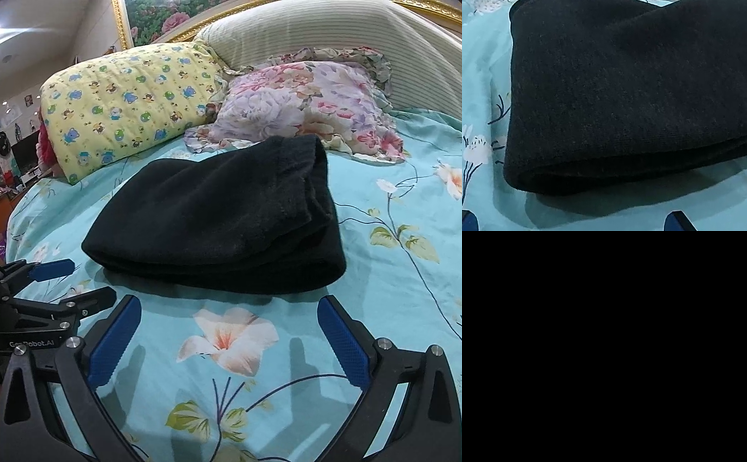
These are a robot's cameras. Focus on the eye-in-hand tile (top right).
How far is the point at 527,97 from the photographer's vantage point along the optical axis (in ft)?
0.413

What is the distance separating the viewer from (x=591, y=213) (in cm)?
13.3

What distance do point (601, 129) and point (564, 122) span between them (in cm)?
1.7

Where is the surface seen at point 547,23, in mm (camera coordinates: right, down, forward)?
(-34, -58, 154)

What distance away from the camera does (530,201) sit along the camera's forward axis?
0.438ft

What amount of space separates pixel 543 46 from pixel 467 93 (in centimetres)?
9.6

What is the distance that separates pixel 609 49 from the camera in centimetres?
14.8

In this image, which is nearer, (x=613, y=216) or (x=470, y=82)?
(x=613, y=216)

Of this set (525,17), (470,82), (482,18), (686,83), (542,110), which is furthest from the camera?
(482,18)

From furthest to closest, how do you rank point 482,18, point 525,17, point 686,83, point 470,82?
point 482,18 → point 470,82 → point 525,17 → point 686,83

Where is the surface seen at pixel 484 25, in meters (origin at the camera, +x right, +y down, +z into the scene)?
(-0.144, -0.115, 0.287)

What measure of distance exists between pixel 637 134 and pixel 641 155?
0.045 feet

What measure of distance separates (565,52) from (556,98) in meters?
0.031

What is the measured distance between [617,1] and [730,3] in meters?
0.093

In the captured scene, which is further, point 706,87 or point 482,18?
point 482,18

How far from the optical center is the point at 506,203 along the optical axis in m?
0.131

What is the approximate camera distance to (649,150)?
0.120 meters

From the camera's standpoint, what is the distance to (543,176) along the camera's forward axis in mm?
122

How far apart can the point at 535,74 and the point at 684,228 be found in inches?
4.03

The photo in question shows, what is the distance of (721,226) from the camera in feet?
0.443

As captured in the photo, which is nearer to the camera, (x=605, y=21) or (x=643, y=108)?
(x=643, y=108)

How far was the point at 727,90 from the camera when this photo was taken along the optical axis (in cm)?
14.7

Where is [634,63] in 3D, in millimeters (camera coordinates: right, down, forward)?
(17, -29, 146)
